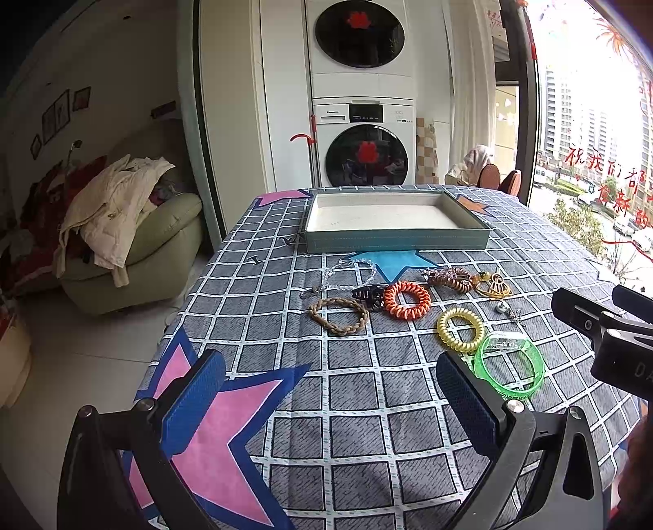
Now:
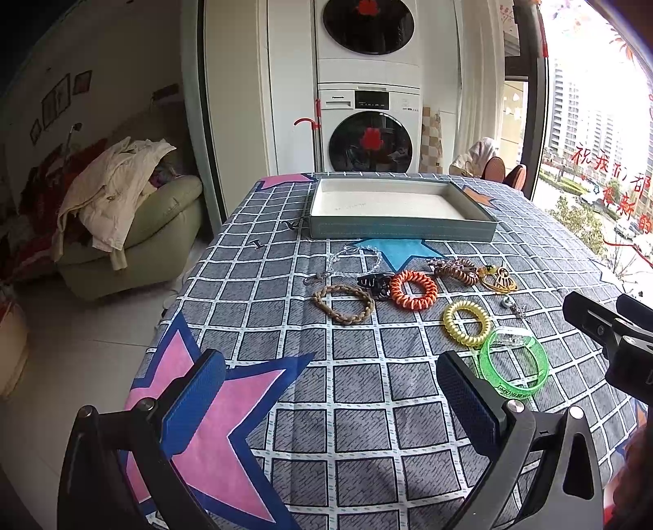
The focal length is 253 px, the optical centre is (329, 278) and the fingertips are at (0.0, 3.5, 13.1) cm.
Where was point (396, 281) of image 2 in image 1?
[390, 292]
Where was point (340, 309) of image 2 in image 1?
[335, 321]
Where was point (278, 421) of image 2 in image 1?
[276, 429]
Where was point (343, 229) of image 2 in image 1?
[339, 243]
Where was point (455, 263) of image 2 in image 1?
[448, 271]
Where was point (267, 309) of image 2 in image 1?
[266, 323]
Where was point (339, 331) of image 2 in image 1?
[335, 342]
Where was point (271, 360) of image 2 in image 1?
[269, 371]
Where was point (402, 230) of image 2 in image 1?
[396, 242]
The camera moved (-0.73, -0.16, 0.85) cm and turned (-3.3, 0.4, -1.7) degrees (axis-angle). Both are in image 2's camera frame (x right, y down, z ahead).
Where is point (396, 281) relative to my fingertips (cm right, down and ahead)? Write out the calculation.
In image 1: (390, 292)
Lens distortion: small
With the camera's turn undone = (390, 292) rotated by (3.3, -0.4, 1.7) degrees = (388, 279)
Disparity in x = 388 - 396 = -8 px, too small to triangulate
Depth: about 26.2 cm
Right of the camera: about 7.2 cm
Down from the camera: about 0.3 cm
From the fingertips = (right, down, depth) - fingertips = (7.2, 0.3, 26.2) - (0.0, 3.5, 13.1) = (7.2, -3.2, 13.1) cm
Would closing now pinch that exact spot? no
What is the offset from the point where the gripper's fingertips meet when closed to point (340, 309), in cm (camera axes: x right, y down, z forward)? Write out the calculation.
In image 1: (335, 321)
Lens distortion: small
With the camera's turn undone = (335, 321) rotated by (3.3, -0.4, 1.7) degrees = (332, 306)
Disparity in x = 332 - 340 = -8 px, too small to triangulate
Depth: about 24.8 cm
Right of the camera = (x - centre x) * depth / focal length = (340 - 329) * 24.8 / 253 = 1.1 cm
Down from the camera = (y - centre y) * depth / focal length = (309 - 278) * 24.8 / 253 = 3.0 cm
From the fingertips = (right, down, depth) - fingertips = (1.1, 3.0, 24.8) - (0.0, 3.5, 13.1) = (1.1, -0.5, 11.7) cm
Would closing now pinch that exact spot? no
